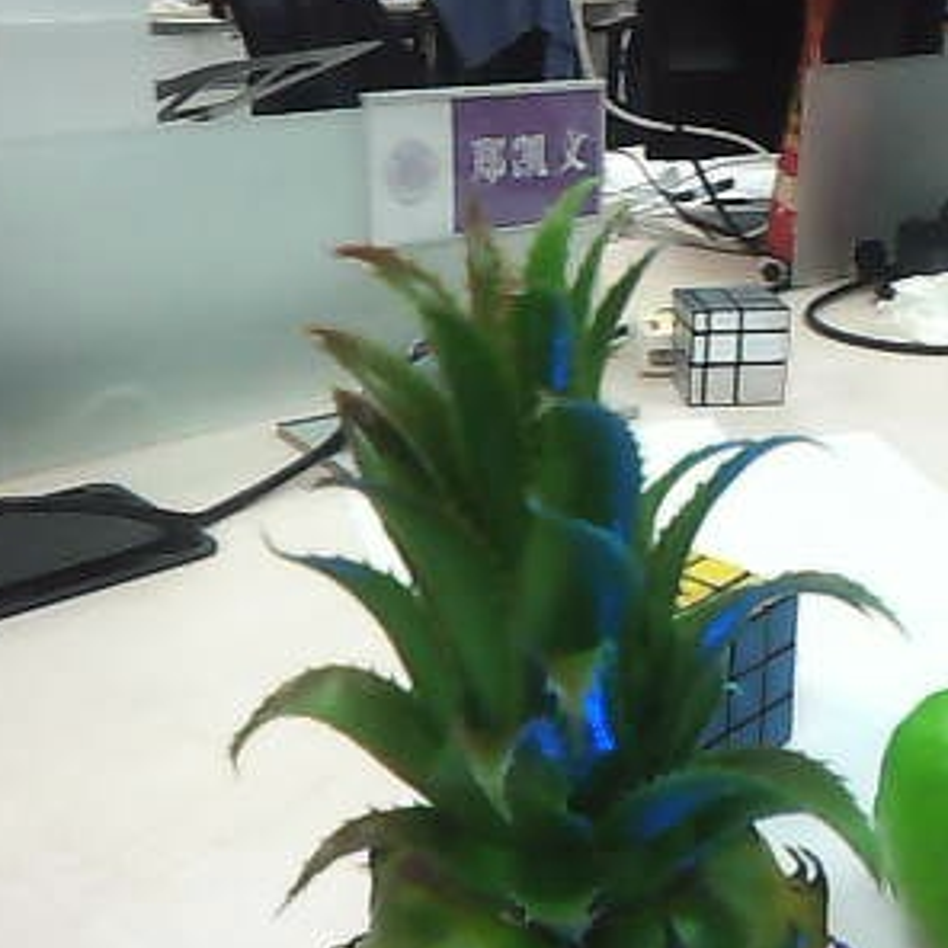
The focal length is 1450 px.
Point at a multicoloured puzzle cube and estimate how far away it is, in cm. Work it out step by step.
Pixel: (728, 337)
Endpoints: (731, 289), (731, 405)
Size in the image = 405 − 289 = 116 px
Real size ≈ 6.6 cm
Distance from the camera = focal length × real size / size in the image = 1450 × 6.6 / 116 = 82.5 cm
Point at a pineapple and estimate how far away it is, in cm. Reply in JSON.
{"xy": [581, 882], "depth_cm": 20.3}
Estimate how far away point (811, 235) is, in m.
1.105
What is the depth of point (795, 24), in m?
1.196
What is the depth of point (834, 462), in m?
0.748
